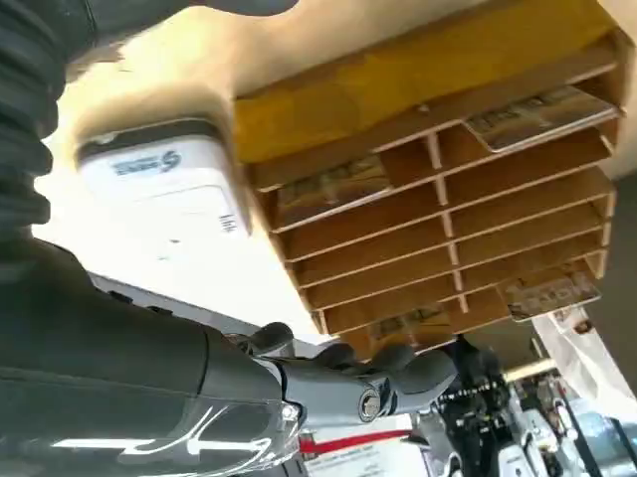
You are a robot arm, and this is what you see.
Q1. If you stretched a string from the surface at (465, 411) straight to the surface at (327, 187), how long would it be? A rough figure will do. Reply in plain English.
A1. The distance separating the surface at (465, 411) and the surface at (327, 187) is roughly 210 cm.

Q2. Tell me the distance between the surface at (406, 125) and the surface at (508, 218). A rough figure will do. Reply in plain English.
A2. Going straight from the surface at (406, 125) to the surface at (508, 218) covers 9 cm.

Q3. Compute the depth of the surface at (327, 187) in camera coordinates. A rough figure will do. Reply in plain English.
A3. The surface at (327, 187) appears at a camera distance of 22 cm.

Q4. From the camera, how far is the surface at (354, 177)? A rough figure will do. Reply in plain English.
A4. From the viewpoint of this photo, the surface at (354, 177) is 22 cm away.

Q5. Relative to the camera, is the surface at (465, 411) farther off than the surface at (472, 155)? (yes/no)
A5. Yes.

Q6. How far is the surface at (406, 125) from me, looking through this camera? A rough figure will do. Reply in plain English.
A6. From where the picture was taken, the surface at (406, 125) is about 23 cm away.

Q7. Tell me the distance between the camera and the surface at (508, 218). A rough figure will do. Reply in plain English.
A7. The distance between the lens and the surface at (508, 218) is 26 cm.

